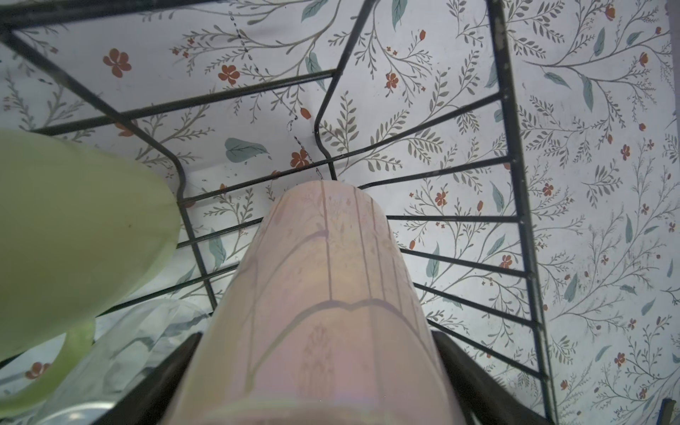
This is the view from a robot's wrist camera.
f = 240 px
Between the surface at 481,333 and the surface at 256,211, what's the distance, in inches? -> 10
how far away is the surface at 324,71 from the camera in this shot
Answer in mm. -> 186
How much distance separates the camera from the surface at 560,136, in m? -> 0.24
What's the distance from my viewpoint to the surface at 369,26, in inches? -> 8
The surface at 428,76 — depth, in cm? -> 21
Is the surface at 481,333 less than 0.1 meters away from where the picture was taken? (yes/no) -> no
